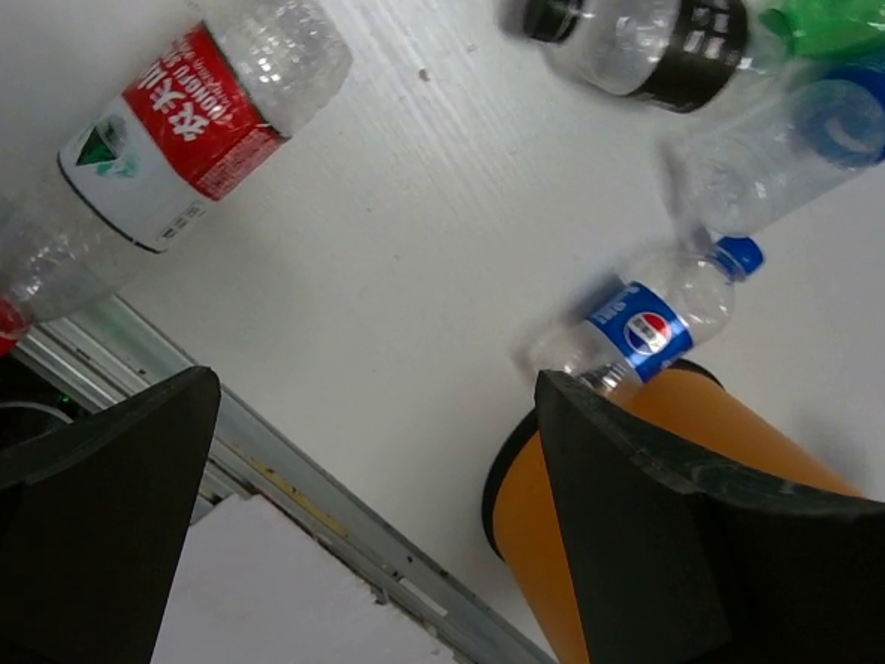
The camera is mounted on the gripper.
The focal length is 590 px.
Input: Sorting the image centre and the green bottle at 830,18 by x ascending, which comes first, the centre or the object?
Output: the centre
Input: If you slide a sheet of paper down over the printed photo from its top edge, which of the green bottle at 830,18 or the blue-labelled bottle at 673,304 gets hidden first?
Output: the green bottle
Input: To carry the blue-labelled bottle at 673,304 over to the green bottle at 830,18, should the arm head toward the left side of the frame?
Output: no
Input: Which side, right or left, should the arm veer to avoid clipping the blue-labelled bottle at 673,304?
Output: left
